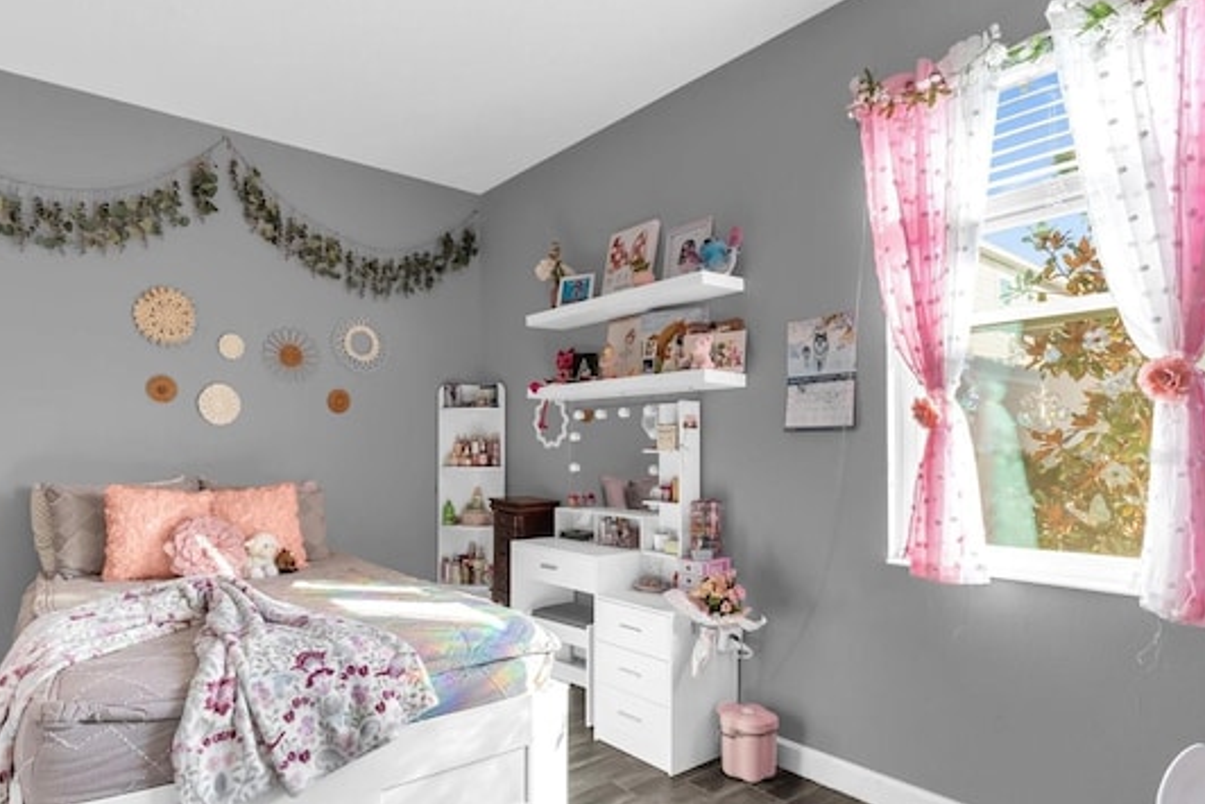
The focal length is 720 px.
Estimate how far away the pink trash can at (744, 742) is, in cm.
265.4
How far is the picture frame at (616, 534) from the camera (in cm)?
346.3
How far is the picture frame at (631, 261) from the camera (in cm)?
343.8
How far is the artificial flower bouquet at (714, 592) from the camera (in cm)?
269.3
